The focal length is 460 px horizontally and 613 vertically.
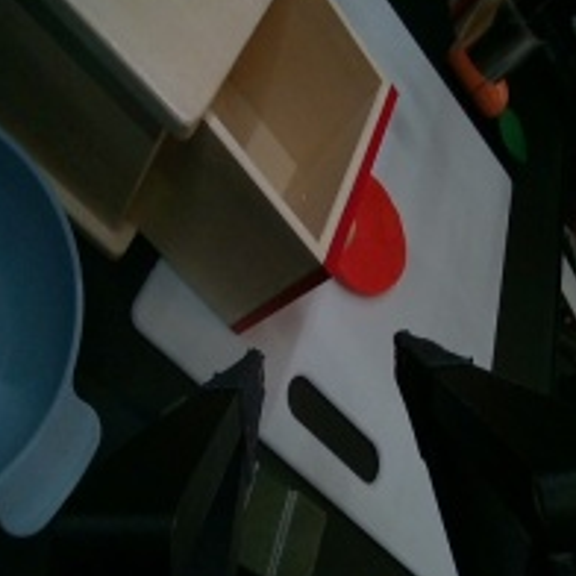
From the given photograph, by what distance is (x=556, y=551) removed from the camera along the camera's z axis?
0.057 m

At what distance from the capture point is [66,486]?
0.652 feet

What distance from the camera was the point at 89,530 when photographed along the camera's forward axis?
60 millimetres

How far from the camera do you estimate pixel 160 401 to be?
0.758 ft

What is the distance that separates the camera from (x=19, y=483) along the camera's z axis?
0.625ft

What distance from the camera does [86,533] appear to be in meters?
0.060

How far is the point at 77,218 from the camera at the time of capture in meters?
0.227

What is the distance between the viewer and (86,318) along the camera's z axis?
0.732 ft
